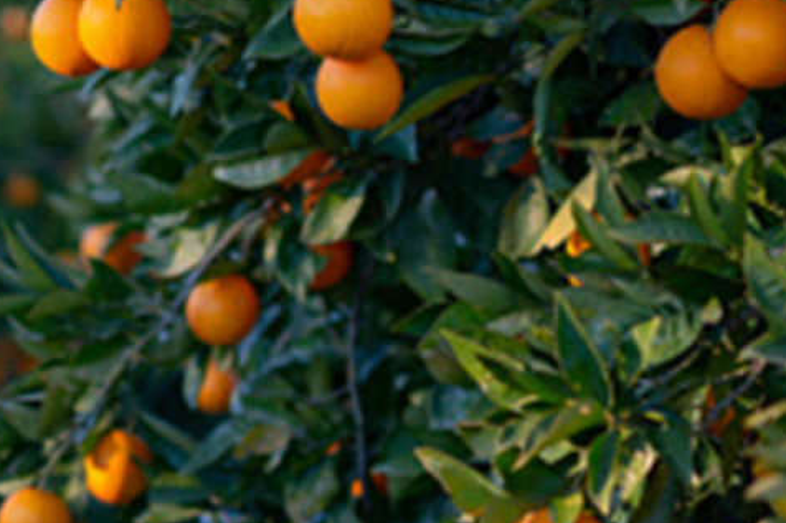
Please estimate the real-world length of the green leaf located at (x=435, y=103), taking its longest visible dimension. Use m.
around 0.09 metres
